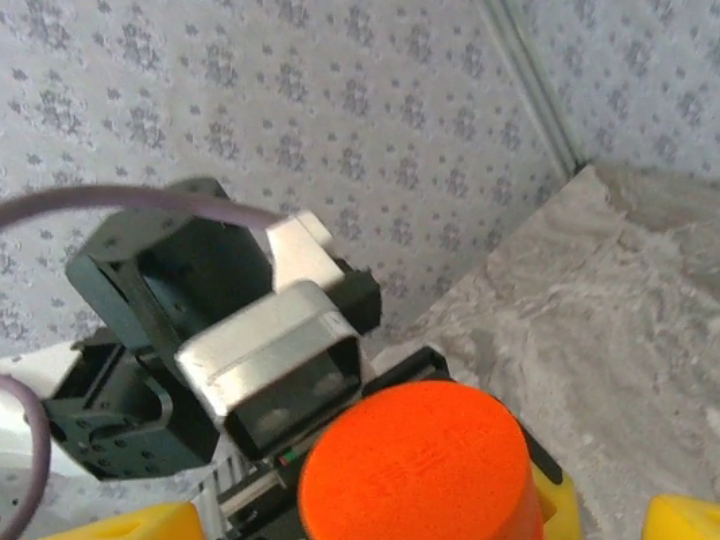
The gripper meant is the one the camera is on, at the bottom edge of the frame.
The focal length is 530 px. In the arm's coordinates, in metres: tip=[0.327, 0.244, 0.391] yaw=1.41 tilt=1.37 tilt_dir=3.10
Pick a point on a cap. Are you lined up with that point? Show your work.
Cap: at (415, 473)
Going straight down, the gripper lands at: (433, 533)
Gap right in the picture ~ -0.003 m
Gap up in the picture ~ 0.013 m
Picture right, in the arm's axes = (cos(yaw), sin(yaw)) = (cos(1.41), sin(1.41)) = (0.160, 0.987)
Picture up, in the arm's axes = (-sin(yaw), cos(yaw)) = (-0.987, 0.160)
Move = gap right * picture right + gap up * picture up = -0.003 * (0.160, 0.987) + 0.013 * (-0.987, 0.160) = (-0.013, -0.001) m
New position = tip + move = (0.327, 0.244) + (-0.013, -0.001) = (0.314, 0.243) m
Distance to move = sqrt((-0.013)**2 + (-0.001)**2) = 0.013 m
Lined up (within 0.02 m)? 0.013 < 0.02, so yes
